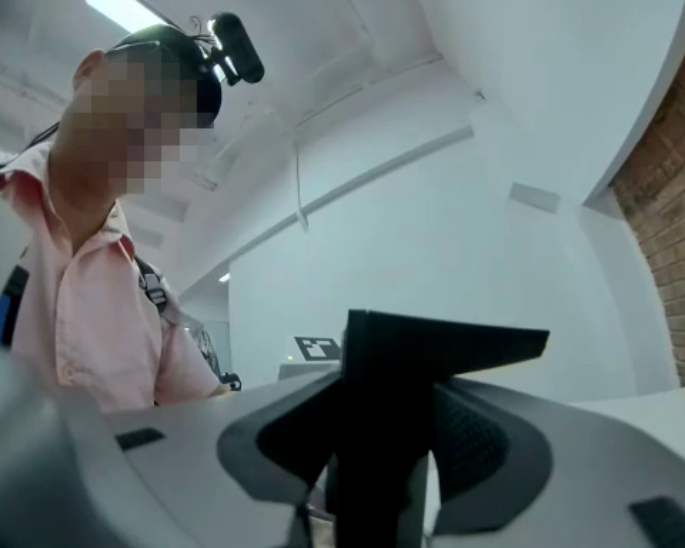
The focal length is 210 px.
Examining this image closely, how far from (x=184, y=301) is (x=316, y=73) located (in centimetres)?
309.4

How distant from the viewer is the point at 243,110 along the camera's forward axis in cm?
182.2

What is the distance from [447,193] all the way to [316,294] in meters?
0.975

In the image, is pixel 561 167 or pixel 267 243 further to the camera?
pixel 267 243

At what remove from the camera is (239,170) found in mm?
2373

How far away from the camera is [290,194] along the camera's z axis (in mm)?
1661

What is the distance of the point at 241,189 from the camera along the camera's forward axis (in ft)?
7.201

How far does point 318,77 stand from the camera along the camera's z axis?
1552 mm

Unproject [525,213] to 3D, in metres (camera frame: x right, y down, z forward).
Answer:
(0.849, -0.285, 0.760)

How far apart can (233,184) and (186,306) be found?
1834 mm

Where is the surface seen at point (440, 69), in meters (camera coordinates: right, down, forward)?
(0.674, -1.567, 1.123)

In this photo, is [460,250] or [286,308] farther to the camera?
[286,308]

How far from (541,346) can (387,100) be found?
184.6cm

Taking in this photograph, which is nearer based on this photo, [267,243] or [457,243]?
[457,243]

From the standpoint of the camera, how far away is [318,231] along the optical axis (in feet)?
4.776

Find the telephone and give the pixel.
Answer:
(397, 391)

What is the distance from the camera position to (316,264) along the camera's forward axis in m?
1.407

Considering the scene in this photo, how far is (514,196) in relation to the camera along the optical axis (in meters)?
0.770
